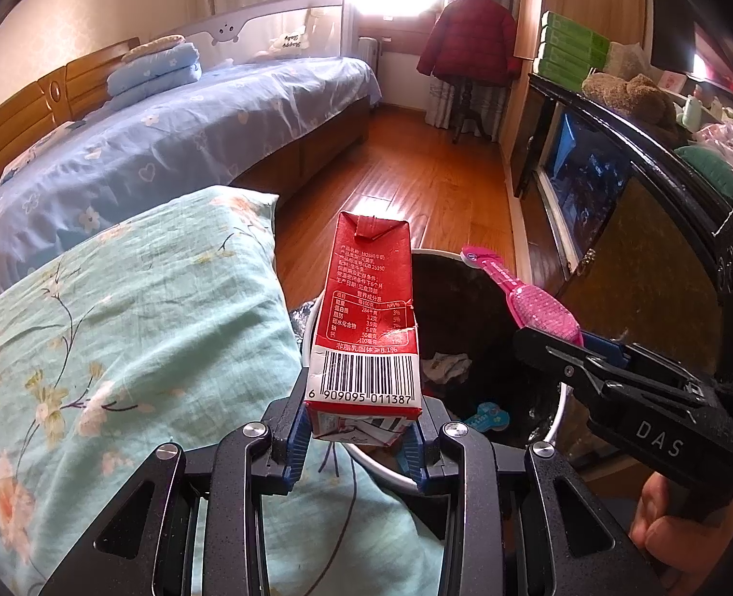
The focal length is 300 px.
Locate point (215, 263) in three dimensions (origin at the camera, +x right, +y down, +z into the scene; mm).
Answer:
(-117, -27, 211)

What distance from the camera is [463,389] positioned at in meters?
0.297

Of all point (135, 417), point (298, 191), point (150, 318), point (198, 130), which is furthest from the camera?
point (298, 191)

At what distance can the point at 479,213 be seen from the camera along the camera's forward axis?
1.178m

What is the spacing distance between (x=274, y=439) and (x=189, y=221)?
25.3cm

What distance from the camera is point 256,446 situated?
70 millimetres

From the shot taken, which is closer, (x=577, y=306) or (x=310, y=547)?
(x=310, y=547)

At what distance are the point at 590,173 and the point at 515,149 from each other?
32.63 inches

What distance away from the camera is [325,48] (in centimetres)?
125.0

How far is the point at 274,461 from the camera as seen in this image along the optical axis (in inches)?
2.74

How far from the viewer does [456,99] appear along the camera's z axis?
1.747 metres

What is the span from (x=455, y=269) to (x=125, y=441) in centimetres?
29.2

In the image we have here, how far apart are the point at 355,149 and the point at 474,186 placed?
66.9cm

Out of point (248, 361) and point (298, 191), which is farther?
point (298, 191)

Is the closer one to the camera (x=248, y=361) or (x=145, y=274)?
(x=248, y=361)

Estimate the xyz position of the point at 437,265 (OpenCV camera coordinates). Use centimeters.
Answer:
(6.6, -3.0, 26.9)

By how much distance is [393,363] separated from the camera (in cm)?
8.5

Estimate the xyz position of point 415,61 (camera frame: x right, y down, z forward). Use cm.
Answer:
(40.1, -182.8, 175.2)

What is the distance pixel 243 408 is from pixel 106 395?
98 mm

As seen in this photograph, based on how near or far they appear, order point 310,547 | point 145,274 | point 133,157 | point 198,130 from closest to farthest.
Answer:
1. point 310,547
2. point 145,274
3. point 133,157
4. point 198,130

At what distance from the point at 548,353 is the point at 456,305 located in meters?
0.172

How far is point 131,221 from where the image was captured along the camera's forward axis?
0.822 feet

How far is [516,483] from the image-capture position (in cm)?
6.2
